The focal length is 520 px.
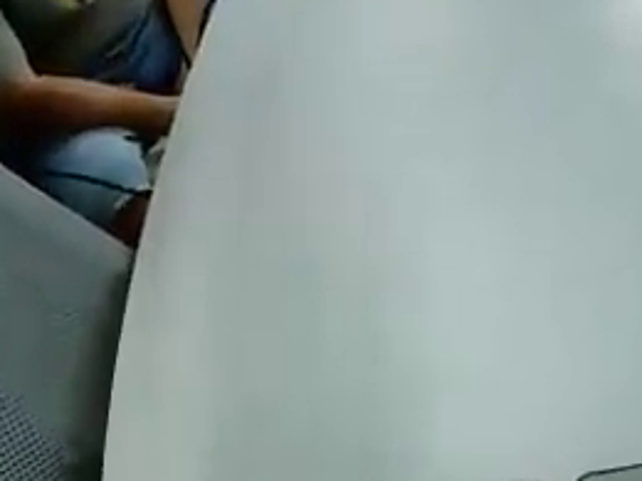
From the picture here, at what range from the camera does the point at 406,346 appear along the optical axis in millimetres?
227

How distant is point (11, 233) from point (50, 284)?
0.036 metres

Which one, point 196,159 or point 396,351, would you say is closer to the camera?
point 396,351

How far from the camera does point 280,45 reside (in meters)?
0.383

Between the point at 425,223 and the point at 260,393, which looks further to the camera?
the point at 425,223

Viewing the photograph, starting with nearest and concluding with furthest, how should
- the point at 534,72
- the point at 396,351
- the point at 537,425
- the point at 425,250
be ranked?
the point at 537,425
the point at 396,351
the point at 425,250
the point at 534,72

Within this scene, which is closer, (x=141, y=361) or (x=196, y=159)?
(x=141, y=361)

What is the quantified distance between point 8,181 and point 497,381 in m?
0.260

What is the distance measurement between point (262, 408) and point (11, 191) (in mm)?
173

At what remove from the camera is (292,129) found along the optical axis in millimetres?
322

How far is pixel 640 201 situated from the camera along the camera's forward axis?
0.814ft

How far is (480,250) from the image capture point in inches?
9.76

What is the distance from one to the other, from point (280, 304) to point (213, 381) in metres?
0.049

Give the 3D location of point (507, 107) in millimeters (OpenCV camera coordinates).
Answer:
(113, -86, 303)

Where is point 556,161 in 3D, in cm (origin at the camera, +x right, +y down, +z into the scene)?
(13.2, -4.8, 27.2)

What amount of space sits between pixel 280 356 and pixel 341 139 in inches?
5.46

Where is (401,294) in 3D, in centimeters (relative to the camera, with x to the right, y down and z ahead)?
(3.8, 2.5, 24.2)

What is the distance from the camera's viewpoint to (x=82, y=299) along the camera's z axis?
0.267 meters

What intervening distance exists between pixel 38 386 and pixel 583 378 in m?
0.266

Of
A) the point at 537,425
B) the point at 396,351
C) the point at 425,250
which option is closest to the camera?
the point at 537,425

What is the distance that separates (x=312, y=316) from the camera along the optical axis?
24.4 centimetres

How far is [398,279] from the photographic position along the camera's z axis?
0.247 metres

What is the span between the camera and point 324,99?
33.3 cm
